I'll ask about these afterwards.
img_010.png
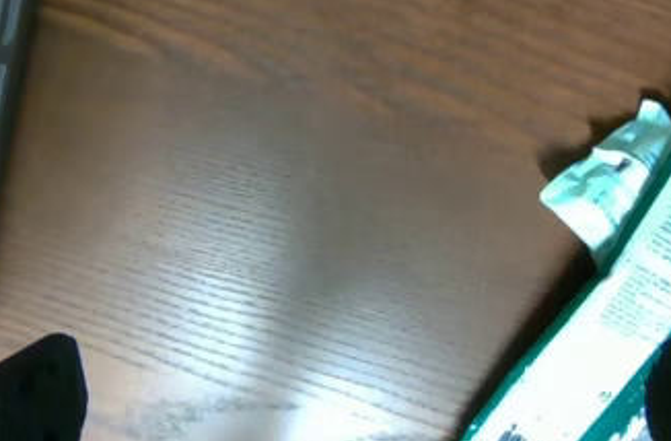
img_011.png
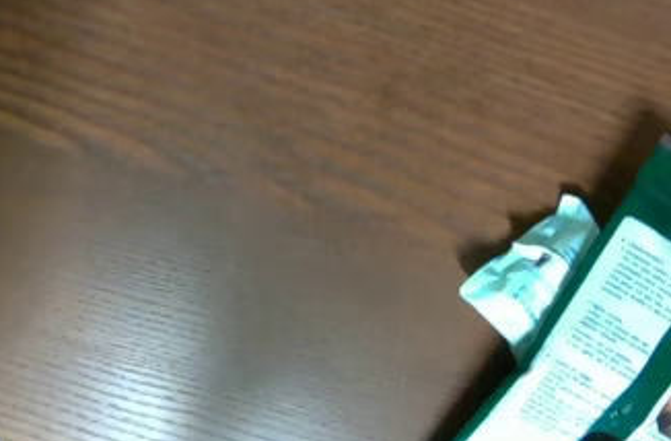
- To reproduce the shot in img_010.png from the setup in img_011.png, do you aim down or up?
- Down
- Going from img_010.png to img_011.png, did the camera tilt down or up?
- Up
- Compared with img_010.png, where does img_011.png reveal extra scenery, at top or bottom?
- Top
